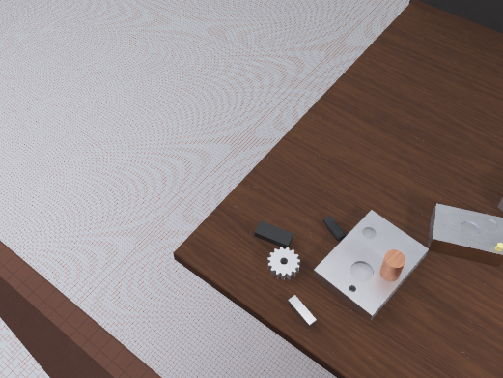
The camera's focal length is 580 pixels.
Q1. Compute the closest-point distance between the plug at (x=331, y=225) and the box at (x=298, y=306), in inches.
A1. 6

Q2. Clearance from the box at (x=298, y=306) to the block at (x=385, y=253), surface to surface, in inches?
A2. 2

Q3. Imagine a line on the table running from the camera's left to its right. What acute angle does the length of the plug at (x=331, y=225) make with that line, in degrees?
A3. 59

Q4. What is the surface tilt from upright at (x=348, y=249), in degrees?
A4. 90

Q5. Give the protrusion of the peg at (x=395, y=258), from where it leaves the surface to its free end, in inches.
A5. 2

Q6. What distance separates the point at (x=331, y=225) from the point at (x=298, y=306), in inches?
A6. 7

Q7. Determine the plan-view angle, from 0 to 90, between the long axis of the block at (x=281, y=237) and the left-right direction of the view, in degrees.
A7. 25

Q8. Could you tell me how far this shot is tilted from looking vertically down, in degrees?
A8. 36

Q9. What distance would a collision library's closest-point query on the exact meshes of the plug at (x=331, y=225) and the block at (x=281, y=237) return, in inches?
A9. 3

